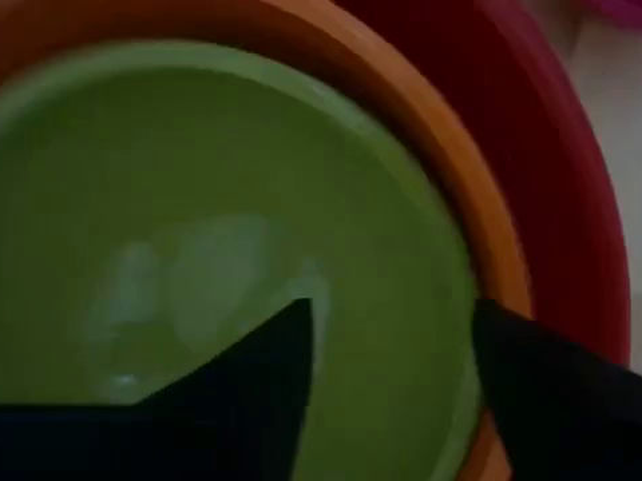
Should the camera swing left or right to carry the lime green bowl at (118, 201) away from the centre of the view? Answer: Right
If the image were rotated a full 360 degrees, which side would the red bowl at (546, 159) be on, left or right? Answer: Right
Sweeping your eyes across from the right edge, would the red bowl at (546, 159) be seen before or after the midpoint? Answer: Before
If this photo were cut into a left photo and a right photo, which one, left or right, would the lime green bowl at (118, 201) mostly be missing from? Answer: Right
